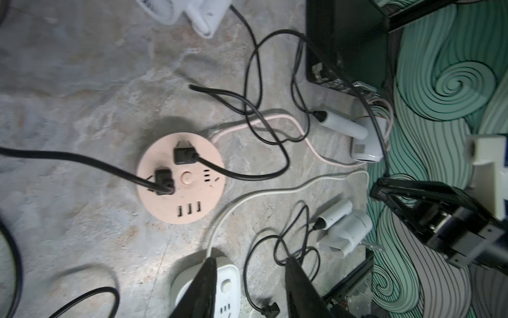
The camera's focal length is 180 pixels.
Question: how far is the round peach socket hub at (180, 208) off the gripper centerline, left or right in cm? Just the number. Use signs: + is right.
Answer: -8.7

Question: What is the remaining forward travel for the fingers to reach the round peach socket hub at (180, 208) in cm? Just the number.
Answer: 11.3

